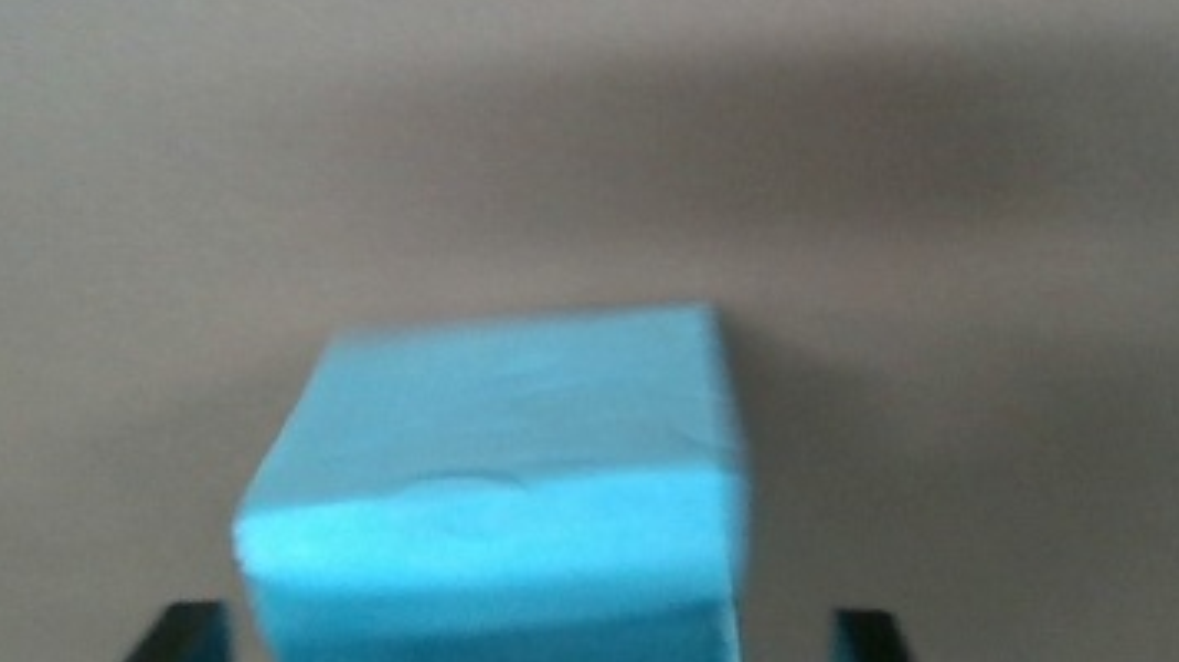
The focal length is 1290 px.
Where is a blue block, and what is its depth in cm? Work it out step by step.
Position in the image: (495, 511)
Endpoints: (267, 631), (735, 587)
Size in the image = sqrt((735 - 267)^2 + (631 - 587)^2) = 470 px
True size: about 6.1 cm
Distance from the camera = focal length * true size / size in the image = 1290 * 6.1 / 470 = 16.7 cm
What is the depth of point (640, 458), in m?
0.17
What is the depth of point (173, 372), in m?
0.22
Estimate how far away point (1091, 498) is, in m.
0.22
